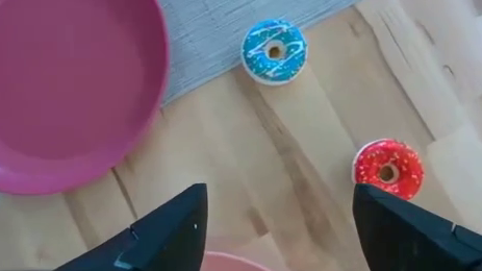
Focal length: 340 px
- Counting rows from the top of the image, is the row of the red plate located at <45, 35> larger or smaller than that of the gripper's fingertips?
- smaller
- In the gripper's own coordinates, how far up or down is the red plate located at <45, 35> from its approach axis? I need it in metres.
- up: 0.044m
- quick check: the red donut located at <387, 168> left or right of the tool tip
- right
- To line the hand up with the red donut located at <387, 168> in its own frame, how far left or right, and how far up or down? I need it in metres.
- right: 0.080m, down: 0.040m
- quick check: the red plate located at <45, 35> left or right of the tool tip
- left
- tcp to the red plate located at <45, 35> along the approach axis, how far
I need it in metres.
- ~0.188m
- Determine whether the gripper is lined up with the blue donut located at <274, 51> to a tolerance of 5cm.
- yes
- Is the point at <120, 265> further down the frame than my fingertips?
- yes
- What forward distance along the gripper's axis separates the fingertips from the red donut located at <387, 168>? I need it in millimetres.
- ~117mm
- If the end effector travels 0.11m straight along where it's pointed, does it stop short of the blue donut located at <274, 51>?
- yes
